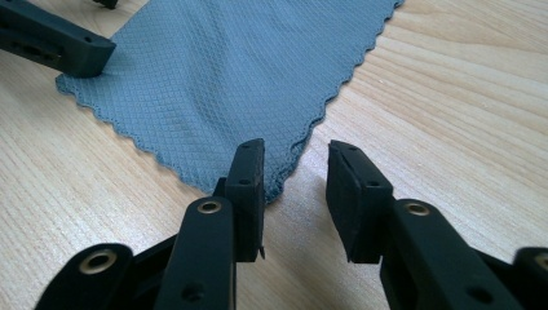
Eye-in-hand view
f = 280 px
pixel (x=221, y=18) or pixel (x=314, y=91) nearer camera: pixel (x=314, y=91)
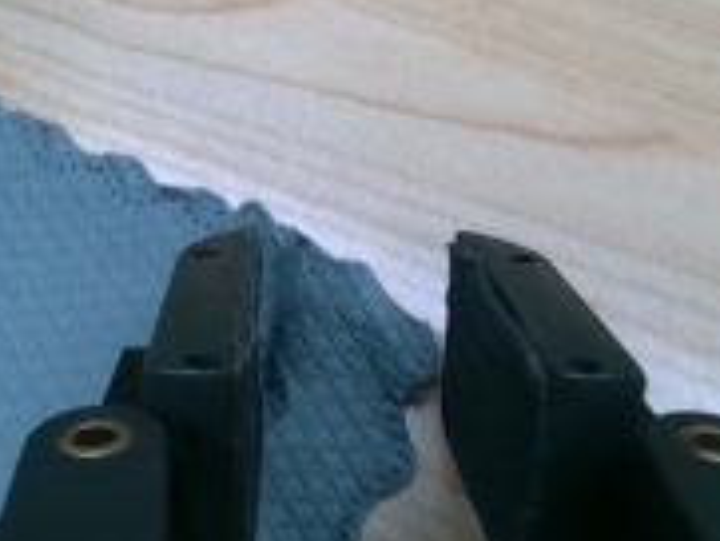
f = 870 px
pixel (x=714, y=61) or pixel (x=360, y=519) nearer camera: pixel (x=360, y=519)
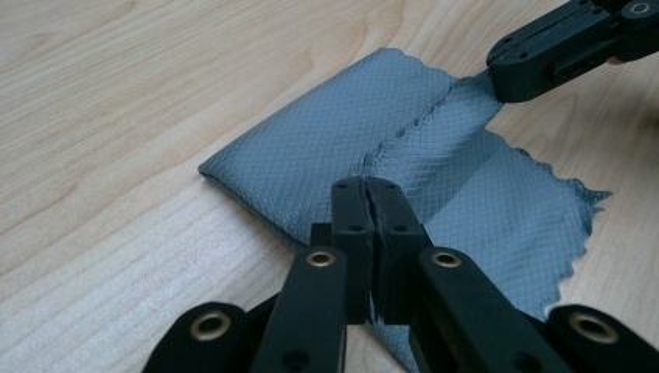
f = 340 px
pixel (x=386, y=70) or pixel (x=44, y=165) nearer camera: pixel (x=44, y=165)
